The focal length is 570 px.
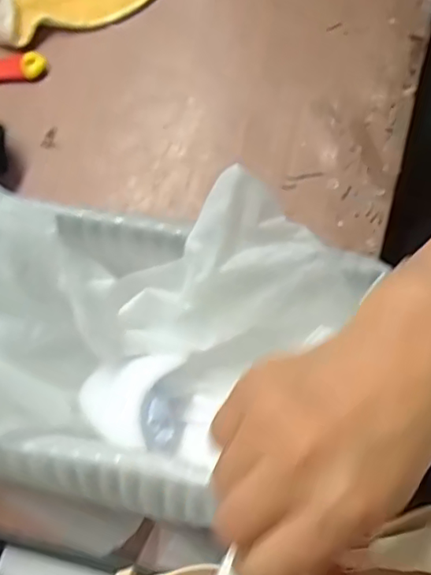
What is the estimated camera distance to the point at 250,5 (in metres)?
0.56

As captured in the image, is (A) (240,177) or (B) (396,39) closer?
(A) (240,177)

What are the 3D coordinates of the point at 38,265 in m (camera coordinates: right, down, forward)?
(-0.109, -0.012, 0.371)

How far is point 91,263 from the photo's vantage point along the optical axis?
40.2 cm

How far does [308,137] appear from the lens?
20.09 inches

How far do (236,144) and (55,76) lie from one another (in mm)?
176

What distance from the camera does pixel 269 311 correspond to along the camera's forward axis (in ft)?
1.25

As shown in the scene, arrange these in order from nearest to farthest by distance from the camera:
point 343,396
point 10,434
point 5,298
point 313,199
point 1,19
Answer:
point 343,396, point 10,434, point 5,298, point 313,199, point 1,19

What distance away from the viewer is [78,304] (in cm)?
38.8

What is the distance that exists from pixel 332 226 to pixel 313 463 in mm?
318

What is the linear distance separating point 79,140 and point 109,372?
22.5 centimetres

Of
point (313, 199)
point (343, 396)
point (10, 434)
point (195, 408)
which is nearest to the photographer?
point (343, 396)

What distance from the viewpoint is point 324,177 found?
49.6cm

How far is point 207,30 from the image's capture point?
1.842 ft

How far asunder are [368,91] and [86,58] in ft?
0.83

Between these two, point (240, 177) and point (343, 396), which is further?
point (240, 177)

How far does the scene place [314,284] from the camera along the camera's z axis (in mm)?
365

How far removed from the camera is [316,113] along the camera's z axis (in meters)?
0.52

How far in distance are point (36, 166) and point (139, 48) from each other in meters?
0.14

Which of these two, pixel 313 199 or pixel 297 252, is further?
pixel 313 199

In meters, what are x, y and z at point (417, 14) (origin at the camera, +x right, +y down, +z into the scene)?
(0.188, -0.249, 0.541)

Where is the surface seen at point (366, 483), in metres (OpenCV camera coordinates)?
(0.051, 0.066, 0.180)

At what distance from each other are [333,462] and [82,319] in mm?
246
